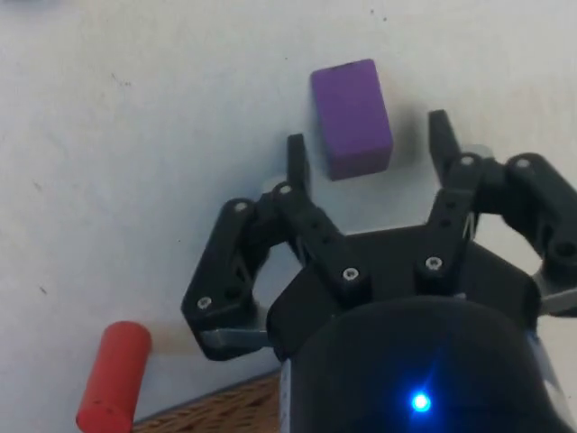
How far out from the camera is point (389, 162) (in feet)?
0.92

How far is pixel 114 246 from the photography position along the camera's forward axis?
0.30 meters

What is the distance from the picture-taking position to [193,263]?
308 millimetres

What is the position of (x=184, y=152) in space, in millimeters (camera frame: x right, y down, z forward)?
(-52, -36, 268)

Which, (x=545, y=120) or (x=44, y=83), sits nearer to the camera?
(x=44, y=83)

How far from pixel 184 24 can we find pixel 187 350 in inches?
7.88

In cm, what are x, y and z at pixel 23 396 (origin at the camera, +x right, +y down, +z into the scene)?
(-17.5, 11.2, 36.2)

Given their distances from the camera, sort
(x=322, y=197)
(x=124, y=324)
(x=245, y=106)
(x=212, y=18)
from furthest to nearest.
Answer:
1. (x=124, y=324)
2. (x=322, y=197)
3. (x=245, y=106)
4. (x=212, y=18)

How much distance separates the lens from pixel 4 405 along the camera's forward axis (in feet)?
1.20

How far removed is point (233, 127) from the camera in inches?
10.33

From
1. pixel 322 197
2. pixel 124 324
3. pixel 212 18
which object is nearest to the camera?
pixel 212 18

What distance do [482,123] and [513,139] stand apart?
2.0cm

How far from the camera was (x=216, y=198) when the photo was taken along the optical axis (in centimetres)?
28.4

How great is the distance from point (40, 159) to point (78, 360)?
0.465 feet

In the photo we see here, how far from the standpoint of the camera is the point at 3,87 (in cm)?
24.5

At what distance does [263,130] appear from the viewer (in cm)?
26.4

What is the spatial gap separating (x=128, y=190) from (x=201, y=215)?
0.127ft

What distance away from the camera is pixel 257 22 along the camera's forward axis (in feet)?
0.77

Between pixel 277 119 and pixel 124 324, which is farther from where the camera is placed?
pixel 124 324

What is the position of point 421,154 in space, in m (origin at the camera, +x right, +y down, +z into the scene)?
(0.066, -0.036, 0.278)

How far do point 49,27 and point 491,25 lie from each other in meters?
0.19

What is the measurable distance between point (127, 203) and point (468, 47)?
0.18 metres

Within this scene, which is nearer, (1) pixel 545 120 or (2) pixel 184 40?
(2) pixel 184 40
